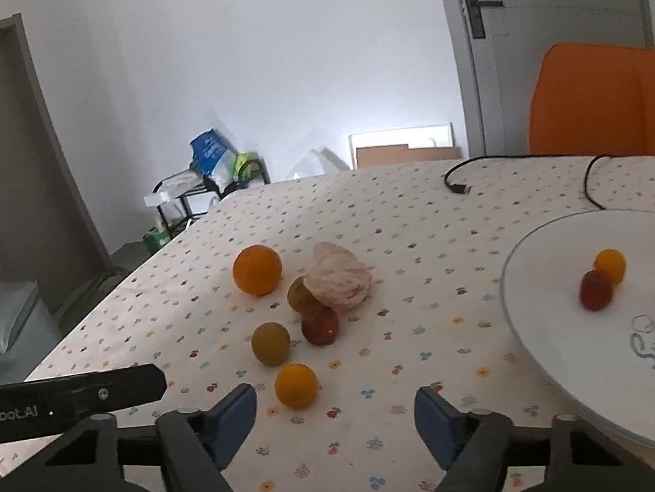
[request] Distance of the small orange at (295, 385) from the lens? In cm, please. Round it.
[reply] approx. 21cm
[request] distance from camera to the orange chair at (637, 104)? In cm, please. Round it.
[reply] approx. 50cm
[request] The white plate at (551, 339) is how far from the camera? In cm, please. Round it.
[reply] approx. 19cm
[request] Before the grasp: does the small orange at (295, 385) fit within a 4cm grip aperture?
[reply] yes
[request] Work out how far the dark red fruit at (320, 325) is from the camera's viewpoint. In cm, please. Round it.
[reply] approx. 25cm
